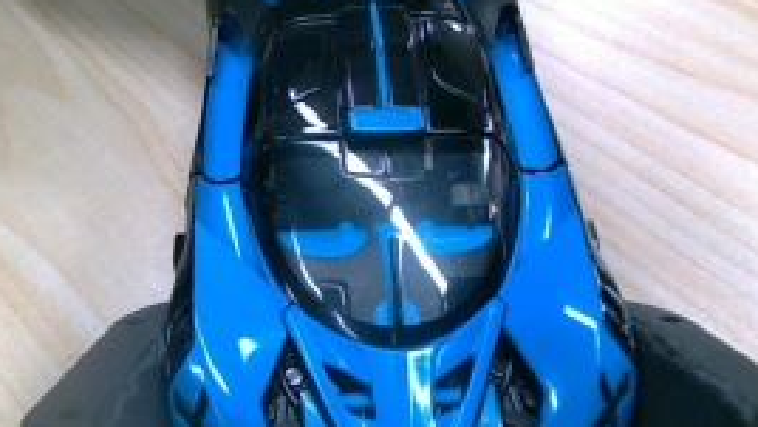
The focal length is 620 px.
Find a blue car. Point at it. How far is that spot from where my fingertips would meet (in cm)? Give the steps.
Where the fingertips would meet: at (389, 352), depth ≈ 11.2 cm
Blue car: at (403, 374), depth ≈ 7.4 cm
Ahead = object depth - fingertip depth = 7.4 - 11.2 = -3.8 cm
Right of the fingertips ≈ -0.1 cm
Down from the fingertips ≈ 0.0 cm
Straight-line distance = √(ahead² + right² + down²) = √((-3.8)² + (-0.1)² + 0.0²) = 3.8 cm
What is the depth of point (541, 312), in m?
0.085
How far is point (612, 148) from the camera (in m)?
0.137
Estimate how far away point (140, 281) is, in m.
0.120
